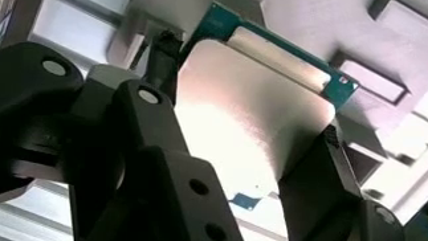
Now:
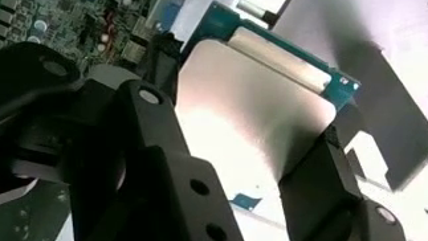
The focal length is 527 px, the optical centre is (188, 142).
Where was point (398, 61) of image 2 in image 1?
[280, 13]
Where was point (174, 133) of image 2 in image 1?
on the gripper
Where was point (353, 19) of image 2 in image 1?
out of view
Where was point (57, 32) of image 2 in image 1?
out of view
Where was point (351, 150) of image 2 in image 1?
hidden
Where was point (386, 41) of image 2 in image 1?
out of view
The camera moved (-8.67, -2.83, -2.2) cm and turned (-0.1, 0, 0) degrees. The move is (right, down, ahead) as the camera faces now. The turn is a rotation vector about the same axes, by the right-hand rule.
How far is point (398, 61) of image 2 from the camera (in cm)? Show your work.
Same point in image 1: (280, 13)
Lens distortion: small
With the camera's turn undone = (280, 13) rotated by (0.1, 0, 0) degrees = (280, 12)
Disparity in x = 280 - 398 = -118 px
Pixels from centre = 280 - 188 = 92 px
Depth = (focal length * move right - pixels from centre * move ahead) / disparity = (527 * (-8.67) - 92 * (-2.2)) / (-118) = (-4569.09 - (-202.4)) / (-118) = -4366.69 / (-118) = 37.0 cm
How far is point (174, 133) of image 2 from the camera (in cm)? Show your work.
Same point in image 1: it moves with the camera, so can't triangulate
Depth ≈ 10.8 cm
